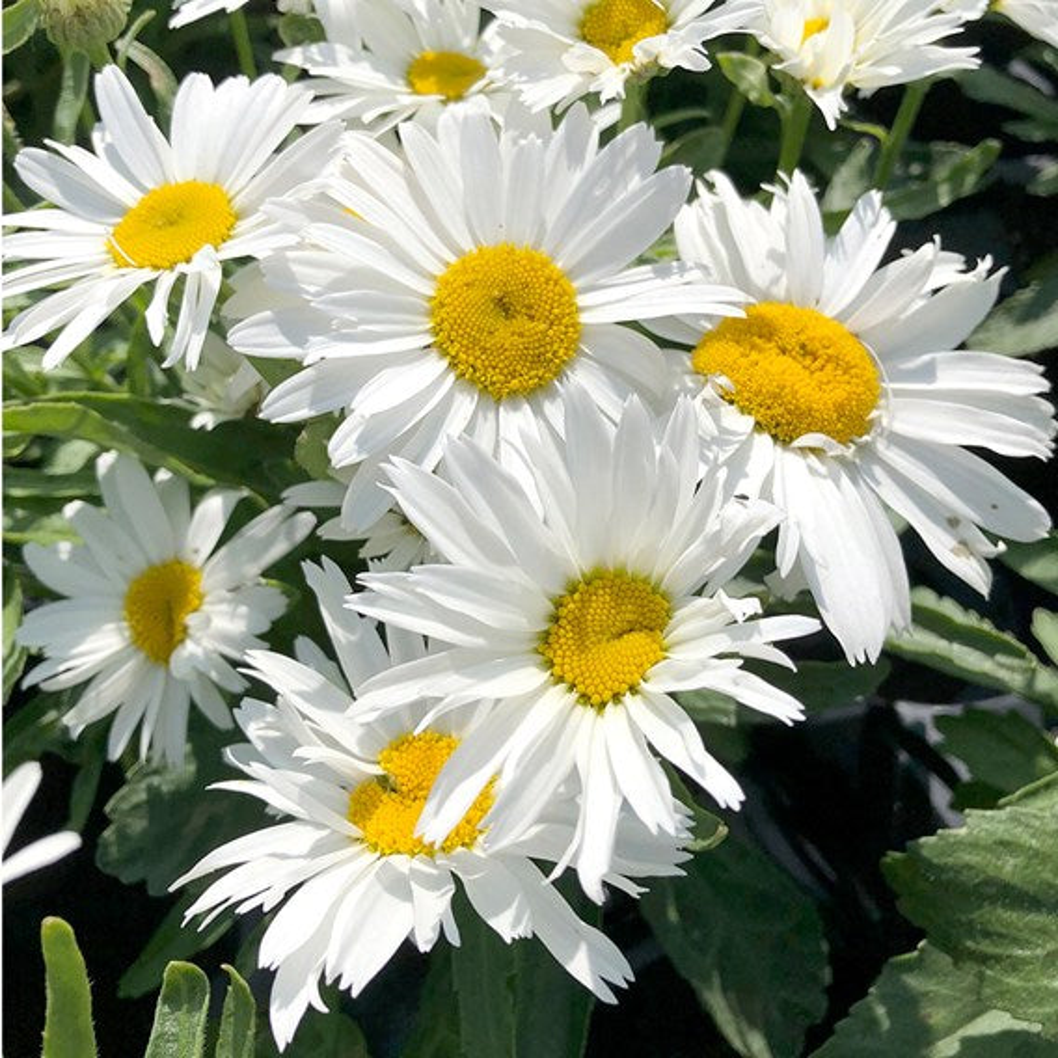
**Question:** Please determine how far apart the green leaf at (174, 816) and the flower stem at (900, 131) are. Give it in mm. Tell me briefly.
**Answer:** Around 189 millimeters.

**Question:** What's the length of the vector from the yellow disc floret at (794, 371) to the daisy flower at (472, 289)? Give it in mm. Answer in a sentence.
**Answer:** That's roughly 53 millimeters.

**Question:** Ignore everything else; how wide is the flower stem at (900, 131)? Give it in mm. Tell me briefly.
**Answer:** Looks like 3 millimeters.

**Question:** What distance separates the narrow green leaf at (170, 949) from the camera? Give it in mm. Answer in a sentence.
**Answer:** I'd say 402 millimeters.

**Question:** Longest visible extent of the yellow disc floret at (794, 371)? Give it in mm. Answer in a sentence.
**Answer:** That's around 30 millimeters.

